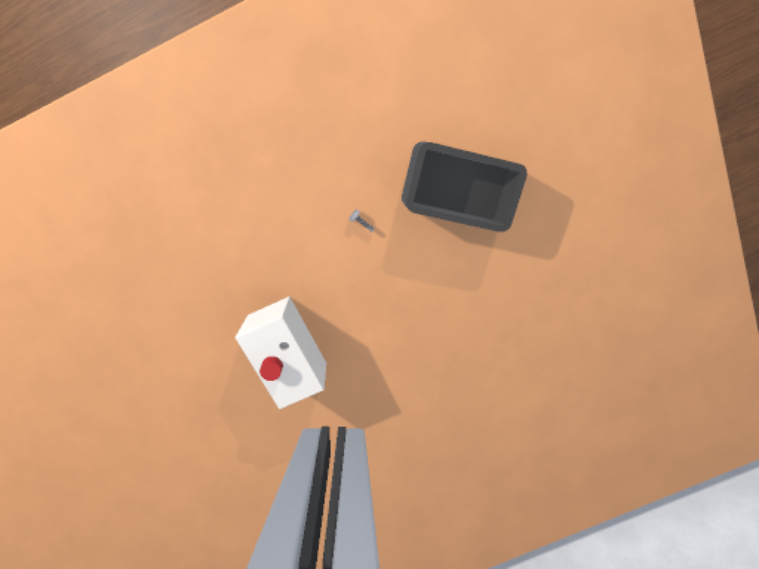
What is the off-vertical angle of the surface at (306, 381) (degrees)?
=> 90°
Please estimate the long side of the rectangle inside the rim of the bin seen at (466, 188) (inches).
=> 3 in
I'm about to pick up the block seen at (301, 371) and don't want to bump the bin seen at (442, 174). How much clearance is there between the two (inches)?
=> 6 in
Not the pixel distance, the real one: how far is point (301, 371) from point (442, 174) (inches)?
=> 9 in
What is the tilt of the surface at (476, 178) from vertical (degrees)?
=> 90°
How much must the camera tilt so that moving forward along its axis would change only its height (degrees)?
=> 19°
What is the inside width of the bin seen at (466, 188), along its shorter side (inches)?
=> 2 in
